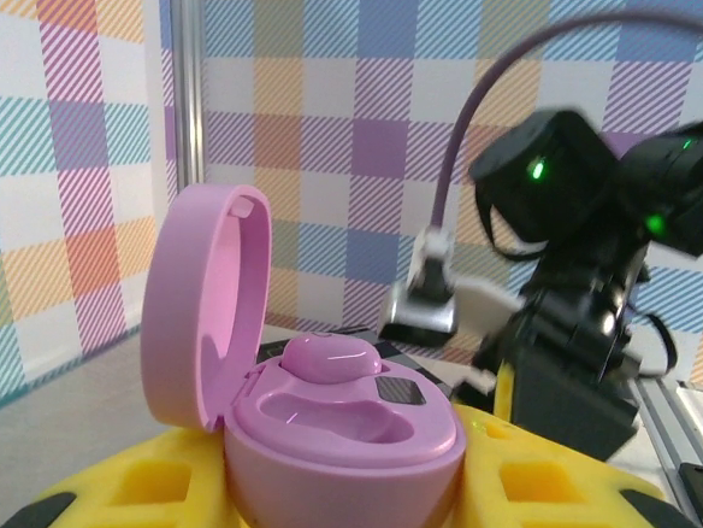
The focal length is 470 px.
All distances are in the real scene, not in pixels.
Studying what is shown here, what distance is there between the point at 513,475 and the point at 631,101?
0.69 meters

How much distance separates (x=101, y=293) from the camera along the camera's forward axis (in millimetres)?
696

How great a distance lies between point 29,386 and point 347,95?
60.2cm

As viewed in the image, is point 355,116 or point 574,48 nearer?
point 574,48

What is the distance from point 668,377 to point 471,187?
0.40m

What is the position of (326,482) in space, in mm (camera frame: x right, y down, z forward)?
(-3, 28, 59)

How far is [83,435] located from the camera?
0.49 m

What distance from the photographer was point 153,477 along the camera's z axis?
6.7 cm

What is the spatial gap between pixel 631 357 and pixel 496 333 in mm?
67

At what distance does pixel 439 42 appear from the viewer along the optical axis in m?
0.67

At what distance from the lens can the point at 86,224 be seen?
654 millimetres

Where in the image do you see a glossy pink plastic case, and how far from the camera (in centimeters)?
(337, 444), 6.3 centimeters

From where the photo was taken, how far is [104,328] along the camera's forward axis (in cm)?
70.8

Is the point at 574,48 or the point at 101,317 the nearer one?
the point at 574,48

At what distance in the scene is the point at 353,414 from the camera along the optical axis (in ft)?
0.26

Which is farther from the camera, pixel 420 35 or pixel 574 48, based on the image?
pixel 420 35

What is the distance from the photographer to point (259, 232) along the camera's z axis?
0.320 ft

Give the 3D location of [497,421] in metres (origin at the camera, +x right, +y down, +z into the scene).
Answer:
(0.025, 0.027, 0.081)
